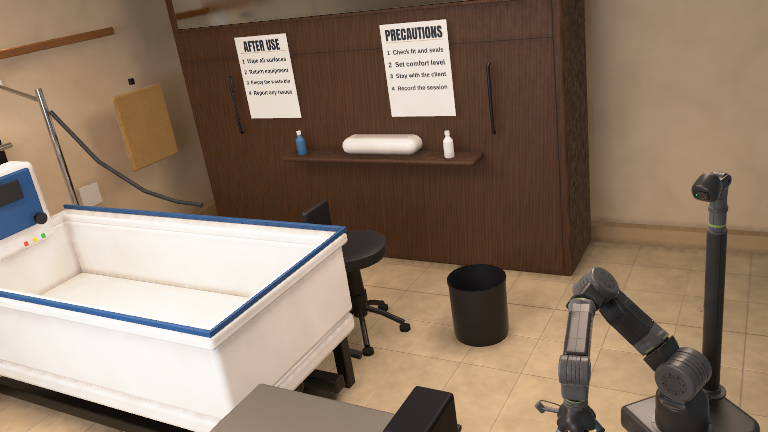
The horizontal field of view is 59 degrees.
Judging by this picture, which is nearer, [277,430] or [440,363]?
[277,430]

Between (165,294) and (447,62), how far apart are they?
2.28 meters

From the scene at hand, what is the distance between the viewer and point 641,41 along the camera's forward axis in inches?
174.02

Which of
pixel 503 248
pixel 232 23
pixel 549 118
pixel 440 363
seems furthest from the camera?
pixel 232 23

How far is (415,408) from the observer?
179.6cm

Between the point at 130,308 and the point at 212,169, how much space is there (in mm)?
2029

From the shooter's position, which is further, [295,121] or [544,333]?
[295,121]

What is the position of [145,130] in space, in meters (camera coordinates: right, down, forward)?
(-1.925, -0.690, 5.466)

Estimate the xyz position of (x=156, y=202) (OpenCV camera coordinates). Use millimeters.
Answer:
(-2061, -122, 6138)

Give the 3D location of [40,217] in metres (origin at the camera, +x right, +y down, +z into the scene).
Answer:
(-2.101, 0.009, 4.142)

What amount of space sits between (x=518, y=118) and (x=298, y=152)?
1.68m

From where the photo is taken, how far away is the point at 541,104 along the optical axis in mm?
4206

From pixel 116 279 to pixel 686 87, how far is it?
153.94 inches

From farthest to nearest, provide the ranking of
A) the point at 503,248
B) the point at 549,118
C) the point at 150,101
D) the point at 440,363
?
1. the point at 150,101
2. the point at 503,248
3. the point at 549,118
4. the point at 440,363

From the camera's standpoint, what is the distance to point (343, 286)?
11.613 feet

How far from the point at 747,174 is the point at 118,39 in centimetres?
491.8

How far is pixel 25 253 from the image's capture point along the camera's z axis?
4.25m

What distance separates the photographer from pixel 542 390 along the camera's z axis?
3.51 metres

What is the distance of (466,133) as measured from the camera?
4.53 meters

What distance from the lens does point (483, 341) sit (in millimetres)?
3936

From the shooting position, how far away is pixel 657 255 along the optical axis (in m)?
4.70

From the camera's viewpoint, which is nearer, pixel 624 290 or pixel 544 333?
pixel 544 333

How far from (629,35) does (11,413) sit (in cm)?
449.6
